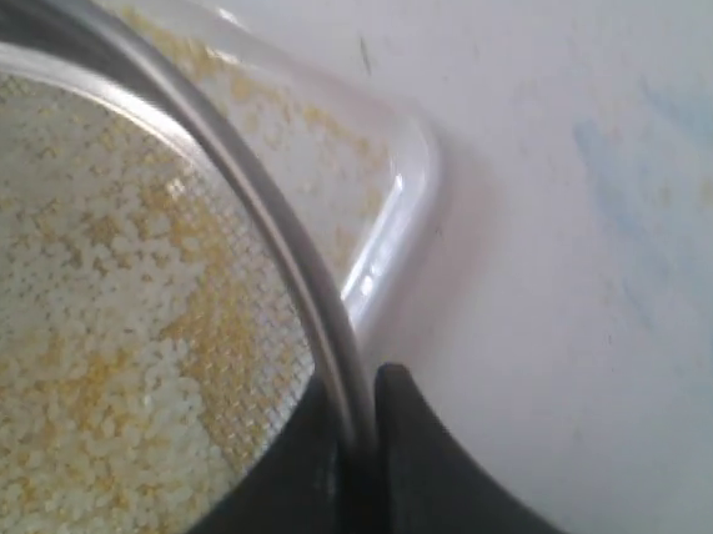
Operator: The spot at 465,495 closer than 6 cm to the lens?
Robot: no
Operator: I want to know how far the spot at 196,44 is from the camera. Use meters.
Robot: 0.240 m
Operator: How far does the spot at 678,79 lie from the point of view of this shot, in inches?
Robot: 9.1 in
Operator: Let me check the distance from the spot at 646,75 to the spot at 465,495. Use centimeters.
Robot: 20.9 cm
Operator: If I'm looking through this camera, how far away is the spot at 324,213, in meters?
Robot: 0.231 m
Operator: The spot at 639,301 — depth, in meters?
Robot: 0.224 m
